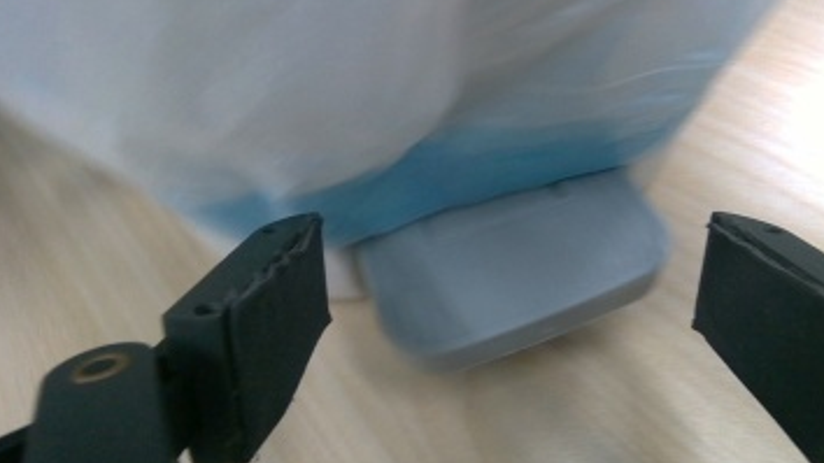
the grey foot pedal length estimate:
7.1 centimeters.
